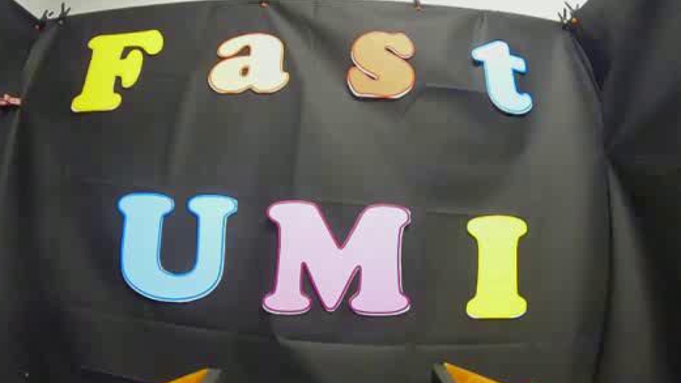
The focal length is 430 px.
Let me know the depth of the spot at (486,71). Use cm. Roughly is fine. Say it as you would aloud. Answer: one hundred seventeen centimetres
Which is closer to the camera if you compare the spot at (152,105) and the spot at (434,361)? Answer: the spot at (434,361)
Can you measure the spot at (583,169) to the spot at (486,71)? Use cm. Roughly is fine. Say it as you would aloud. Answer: forty-three centimetres
